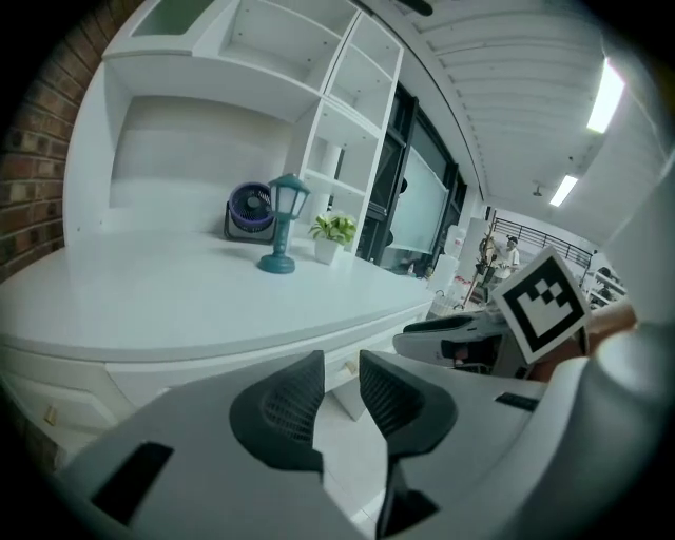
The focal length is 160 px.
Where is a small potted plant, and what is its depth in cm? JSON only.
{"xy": [333, 229], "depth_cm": 39.3}
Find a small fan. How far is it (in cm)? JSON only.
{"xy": [249, 219], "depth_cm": 44.0}
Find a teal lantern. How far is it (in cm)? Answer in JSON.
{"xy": [289, 192], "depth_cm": 25.3}
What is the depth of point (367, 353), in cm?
10.1
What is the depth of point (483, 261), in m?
1.83
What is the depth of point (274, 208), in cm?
26.5
